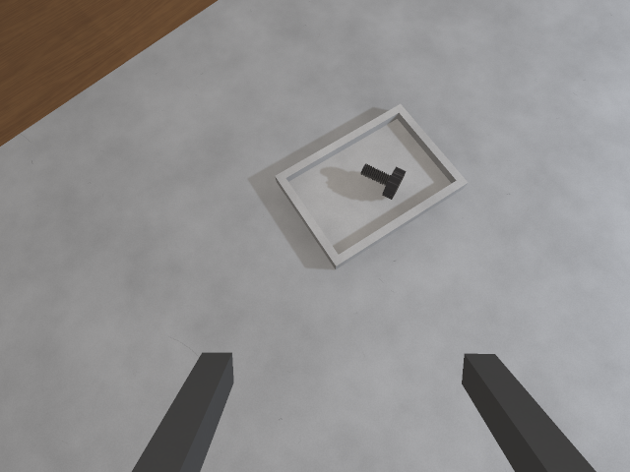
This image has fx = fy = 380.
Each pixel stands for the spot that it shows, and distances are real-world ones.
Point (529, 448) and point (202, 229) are 10.1 in apart.
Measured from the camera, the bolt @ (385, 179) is 11.4 in away.
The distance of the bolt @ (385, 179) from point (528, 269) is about 5.0 in.
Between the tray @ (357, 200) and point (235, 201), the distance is 3.9 in.
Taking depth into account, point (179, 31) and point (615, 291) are 16.9 in apart.
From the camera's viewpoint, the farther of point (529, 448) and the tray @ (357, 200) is the tray @ (357, 200).
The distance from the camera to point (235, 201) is 12.1 in.
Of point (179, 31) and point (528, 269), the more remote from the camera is point (179, 31).
